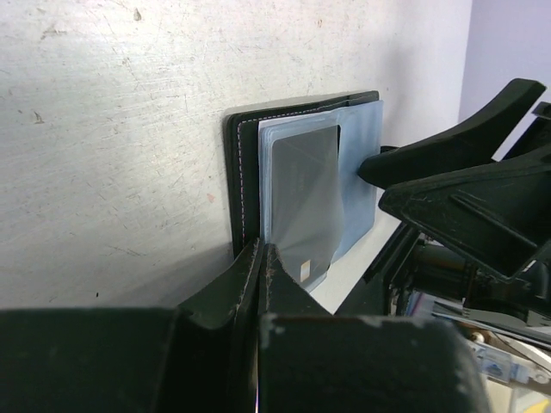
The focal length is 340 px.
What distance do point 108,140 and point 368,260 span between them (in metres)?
0.251

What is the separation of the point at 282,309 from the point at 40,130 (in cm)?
7.0

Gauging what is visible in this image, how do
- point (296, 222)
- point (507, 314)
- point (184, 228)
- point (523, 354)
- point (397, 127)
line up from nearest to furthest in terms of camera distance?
point (184, 228), point (296, 222), point (397, 127), point (507, 314), point (523, 354)

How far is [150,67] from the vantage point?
3.86 inches

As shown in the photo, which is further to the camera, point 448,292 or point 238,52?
point 448,292

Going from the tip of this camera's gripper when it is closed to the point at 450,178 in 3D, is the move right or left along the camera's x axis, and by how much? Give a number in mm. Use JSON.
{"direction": "right", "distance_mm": 95}

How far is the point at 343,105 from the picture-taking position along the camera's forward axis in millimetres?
195

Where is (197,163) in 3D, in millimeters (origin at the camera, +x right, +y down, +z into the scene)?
(-27, -17, 120)

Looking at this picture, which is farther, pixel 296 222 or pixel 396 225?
pixel 396 225

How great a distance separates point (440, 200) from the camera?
175mm

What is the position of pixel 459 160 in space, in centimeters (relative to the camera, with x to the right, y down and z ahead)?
(12.3, -3.3, 22.2)

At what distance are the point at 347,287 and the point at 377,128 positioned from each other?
0.123 metres

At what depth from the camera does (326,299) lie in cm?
23.8

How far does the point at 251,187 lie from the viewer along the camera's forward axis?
0.138m

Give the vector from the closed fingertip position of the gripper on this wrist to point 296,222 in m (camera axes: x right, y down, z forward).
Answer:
(0.016, -0.011, 0.016)

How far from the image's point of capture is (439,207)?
177 mm

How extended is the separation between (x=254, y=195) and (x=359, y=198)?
0.120 meters

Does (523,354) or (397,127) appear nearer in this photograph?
(397,127)

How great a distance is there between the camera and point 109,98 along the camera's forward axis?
0.090m

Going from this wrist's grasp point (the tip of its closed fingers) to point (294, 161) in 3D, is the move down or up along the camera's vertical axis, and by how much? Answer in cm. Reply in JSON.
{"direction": "up", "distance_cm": 3.9}

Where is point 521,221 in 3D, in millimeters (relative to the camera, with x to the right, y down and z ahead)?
(130, 6, 176)

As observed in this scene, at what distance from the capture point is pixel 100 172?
9.1 cm

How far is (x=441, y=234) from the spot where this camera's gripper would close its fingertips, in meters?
0.102

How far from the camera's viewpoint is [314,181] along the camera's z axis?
0.563 feet

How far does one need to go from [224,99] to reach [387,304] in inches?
11.80

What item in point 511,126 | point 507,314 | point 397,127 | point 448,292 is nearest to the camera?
point 511,126

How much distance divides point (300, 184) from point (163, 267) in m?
0.075
